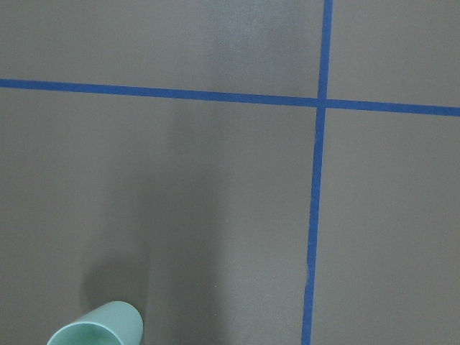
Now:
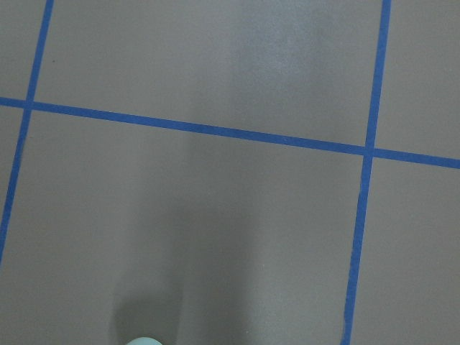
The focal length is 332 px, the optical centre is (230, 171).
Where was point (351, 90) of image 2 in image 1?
[301, 44]
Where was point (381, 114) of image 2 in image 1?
[331, 66]
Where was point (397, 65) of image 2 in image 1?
[344, 17]
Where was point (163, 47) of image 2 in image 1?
[112, 12]
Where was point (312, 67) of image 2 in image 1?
[262, 24]
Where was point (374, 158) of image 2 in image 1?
[326, 109]
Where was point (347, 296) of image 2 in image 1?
[309, 243]
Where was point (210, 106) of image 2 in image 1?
[163, 68]
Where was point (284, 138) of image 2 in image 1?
[239, 95]
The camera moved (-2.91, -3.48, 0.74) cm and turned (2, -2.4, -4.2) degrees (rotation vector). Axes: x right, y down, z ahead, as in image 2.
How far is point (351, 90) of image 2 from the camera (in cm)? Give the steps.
Same point in image 1: (301, 44)
Lens distortion: small
With the camera's turn undone = (301, 44) rotated by (-2, 2.4, 4.2) degrees = (323, 62)
Parallax in x = 323 − 351 = -28 px
Pixels from centre = 323 − 230 = 93 px
Depth = (focal length × move right − pixels from centre × move ahead) / parallax = (332 × (-2.91) − 93 × 0.74) / (-28) = (-966.12 − 68.82) / (-28) = -1034.94 / (-28) = 37.0 cm
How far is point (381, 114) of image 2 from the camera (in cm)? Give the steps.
Same point in image 1: (331, 66)
Lens distortion: small
With the camera's turn undone = (331, 66) rotated by (-2, 2.4, 4.2) degrees = (352, 85)
Parallax in x = 352 − 381 = -29 px
Pixels from centre = 352 − 230 = 122 px
Depth = (focal length × move right − pixels from centre × move ahead) / parallax = (332 × (-2.91) − 122 × 0.74) / (-29) = (-966.12 − 90.28) / (-29) = -1056.4 / (-29) = 36.4 cm
